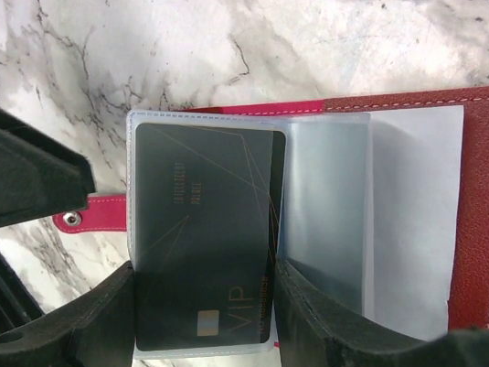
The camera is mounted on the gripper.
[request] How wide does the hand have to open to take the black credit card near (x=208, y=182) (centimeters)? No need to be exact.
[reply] About 5cm.
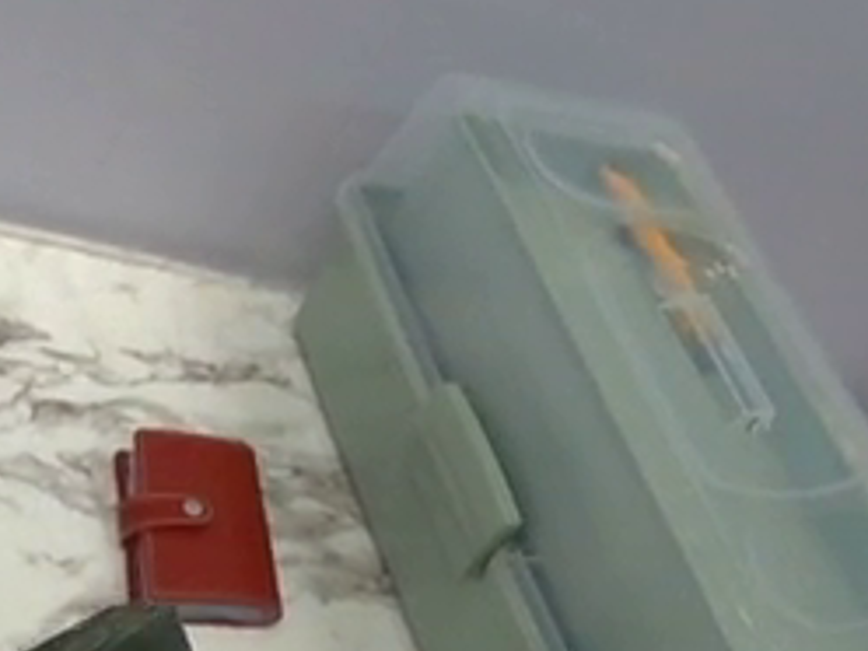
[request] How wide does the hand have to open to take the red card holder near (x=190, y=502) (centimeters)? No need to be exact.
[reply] About 7cm.
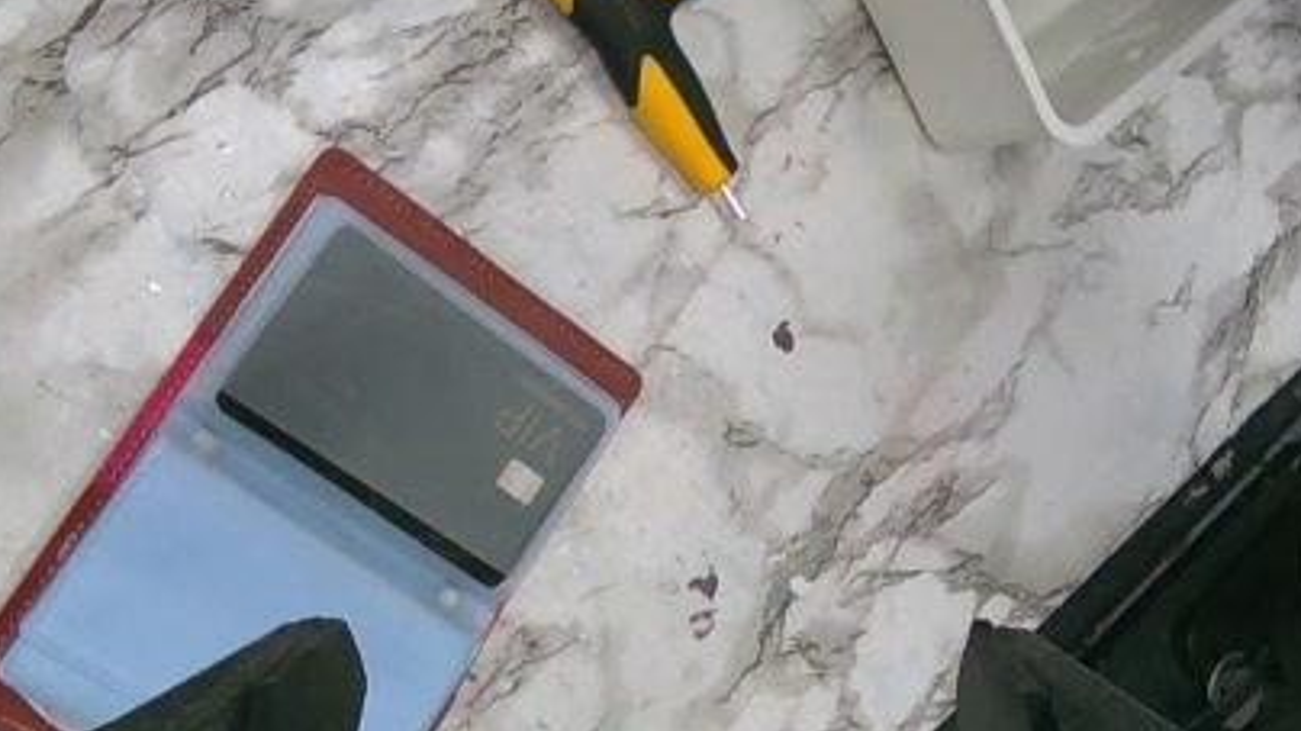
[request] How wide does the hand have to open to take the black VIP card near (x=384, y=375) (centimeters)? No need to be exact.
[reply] About 6cm.
